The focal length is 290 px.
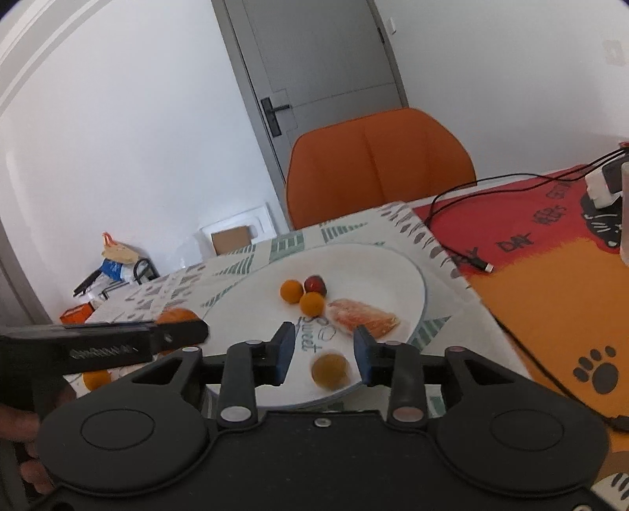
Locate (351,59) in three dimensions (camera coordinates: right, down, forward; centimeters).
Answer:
(15.6, -110.4, 134.0)

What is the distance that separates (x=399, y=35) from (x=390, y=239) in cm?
138.9

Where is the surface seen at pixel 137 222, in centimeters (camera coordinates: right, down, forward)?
(-122.5, -24.7, 165.4)

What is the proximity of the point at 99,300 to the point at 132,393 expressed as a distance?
2.27 m

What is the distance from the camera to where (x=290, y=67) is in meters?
1.34

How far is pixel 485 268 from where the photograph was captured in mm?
264

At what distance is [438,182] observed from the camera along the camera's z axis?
668 millimetres

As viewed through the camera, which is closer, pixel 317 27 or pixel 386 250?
pixel 386 250

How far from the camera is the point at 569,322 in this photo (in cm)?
16.9

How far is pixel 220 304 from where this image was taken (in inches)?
11.25

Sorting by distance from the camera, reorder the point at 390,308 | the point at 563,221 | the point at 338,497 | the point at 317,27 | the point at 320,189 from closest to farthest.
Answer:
1. the point at 338,497
2. the point at 390,308
3. the point at 563,221
4. the point at 320,189
5. the point at 317,27

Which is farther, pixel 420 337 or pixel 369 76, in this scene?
pixel 369 76

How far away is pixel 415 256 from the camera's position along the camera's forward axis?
0.31 meters

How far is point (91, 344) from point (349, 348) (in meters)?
0.18

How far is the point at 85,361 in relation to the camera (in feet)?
0.32

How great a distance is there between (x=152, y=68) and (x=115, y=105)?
341mm

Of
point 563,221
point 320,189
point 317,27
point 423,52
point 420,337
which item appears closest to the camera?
point 420,337

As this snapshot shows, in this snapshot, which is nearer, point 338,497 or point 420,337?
point 338,497

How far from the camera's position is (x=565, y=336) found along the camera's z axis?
0.530ft

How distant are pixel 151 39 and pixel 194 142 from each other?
0.79 meters

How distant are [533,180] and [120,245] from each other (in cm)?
216.3

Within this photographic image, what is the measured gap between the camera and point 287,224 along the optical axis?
68.22 inches

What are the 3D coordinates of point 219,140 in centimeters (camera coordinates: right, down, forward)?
(-58.8, -67.8, 149.8)
